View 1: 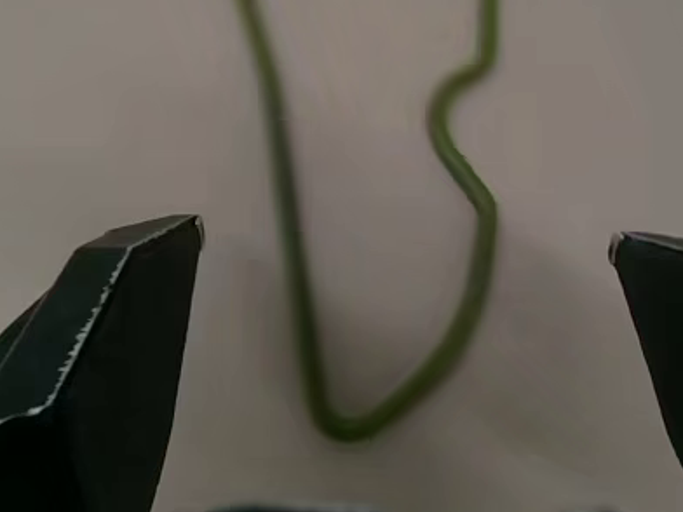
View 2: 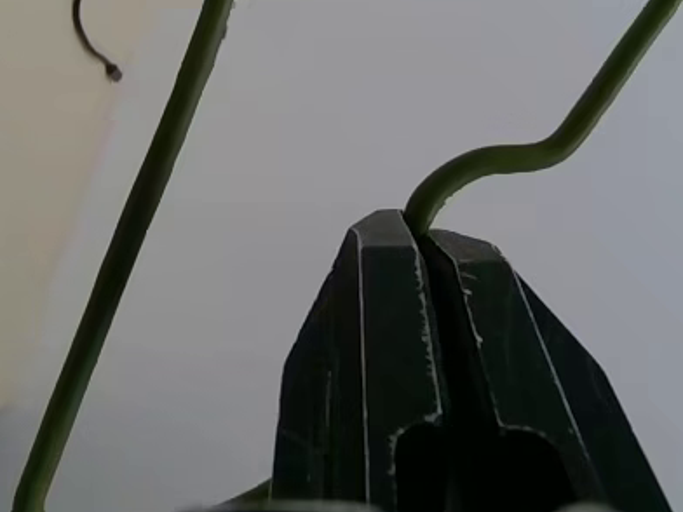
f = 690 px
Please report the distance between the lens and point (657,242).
Somewhere near 622 mm.
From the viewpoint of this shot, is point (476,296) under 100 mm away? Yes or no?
yes
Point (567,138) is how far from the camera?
Depth: 97 mm.
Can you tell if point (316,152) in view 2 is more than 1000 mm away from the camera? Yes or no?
no
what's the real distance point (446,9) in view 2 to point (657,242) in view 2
About 289 mm.
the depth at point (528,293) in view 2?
74 mm.
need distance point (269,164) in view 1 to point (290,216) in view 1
Close to 14 mm.
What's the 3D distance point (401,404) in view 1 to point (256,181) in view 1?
They're about 58 mm apart.
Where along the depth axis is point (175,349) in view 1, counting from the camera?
Somewhere near 91 mm.
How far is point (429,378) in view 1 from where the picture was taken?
Maybe 147 mm.
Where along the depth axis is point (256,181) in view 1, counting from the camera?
It's roughly 155 mm from the lens.
